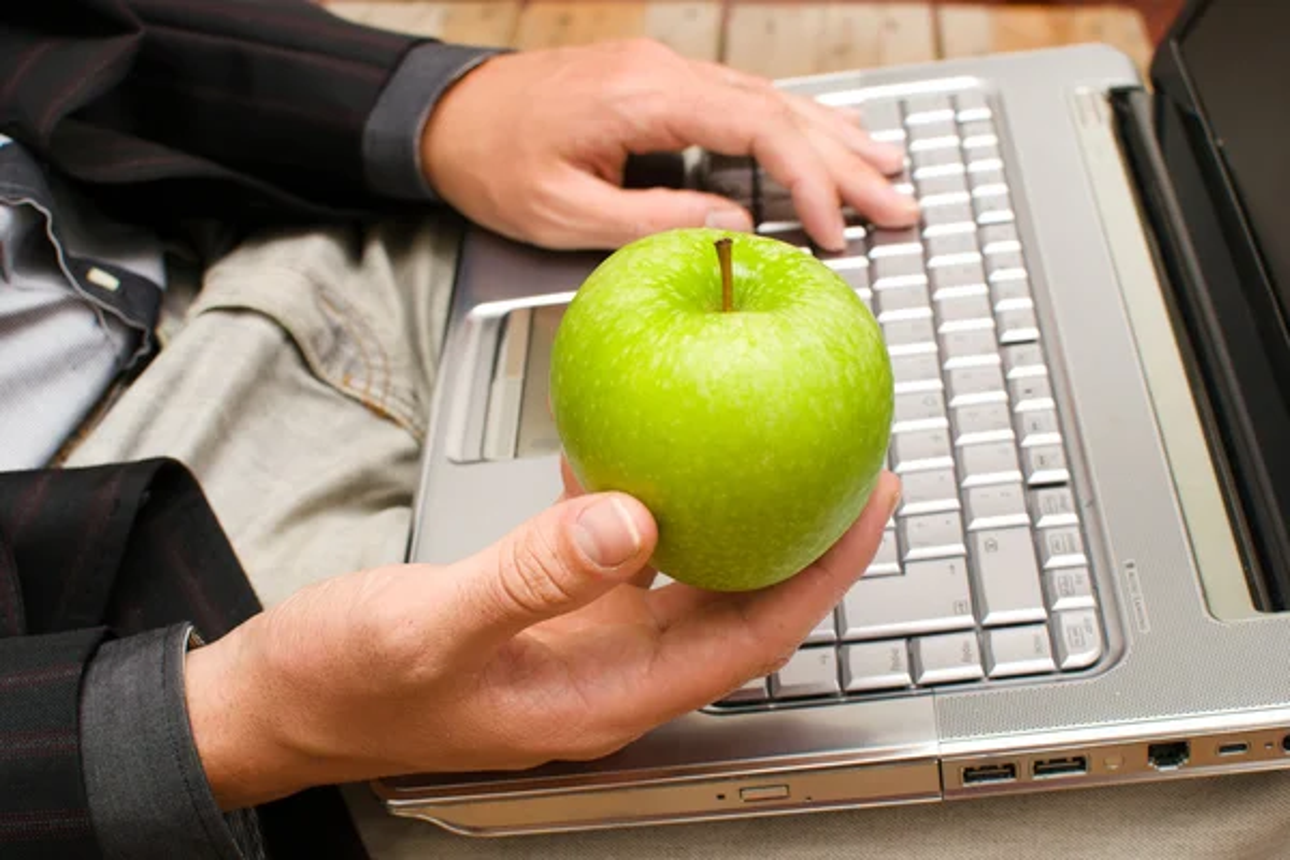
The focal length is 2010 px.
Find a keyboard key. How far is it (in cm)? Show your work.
Pixel: (910, 603)
Opposite edges: (841, 618), (968, 588)
Size in pixels = √((968 - 841)² + (618 - 588)²) = 130 px
Actual size ≈ 3.7 cm
Distance from the camera = focal length × actual size / size in pixels = 2010 × 3.7 / 130 = 57.2 cm
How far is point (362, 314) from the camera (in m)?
0.705
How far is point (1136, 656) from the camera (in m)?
0.555
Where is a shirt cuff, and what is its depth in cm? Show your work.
Pixel: (411, 117)
Opposite edges: (377, 192), (446, 46)
Size in pixels = √((446 - 377)² + (192 - 46)²) = 161 px
Actual size ≈ 5.8 cm
Distance from the camera = focal length × actual size / size in pixels = 2010 × 5.8 / 161 = 72.4 cm
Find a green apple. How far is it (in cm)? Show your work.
Pixel: (723, 403)
Opposite edges: (624, 248), (822, 553)
Size in pixels = √((822 - 624)² + (553 - 248)²) = 364 px
Actual size ≈ 9.0 cm
Distance from the camera = focal length × actual size / size in pixels = 2010 × 9.0 / 364 = 49.7 cm
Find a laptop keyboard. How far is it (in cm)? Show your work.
Pixel: (951, 435)
Opposite edges: (929, 95), (959, 684)
Size in pixels = √((959 - 929)² + (684 - 95)²) = 590 px
Actual size ≈ 17.7 cm
Distance from the camera = focal length × actual size / size in pixels = 2010 × 17.7 / 590 = 60.3 cm
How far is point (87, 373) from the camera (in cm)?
66.1
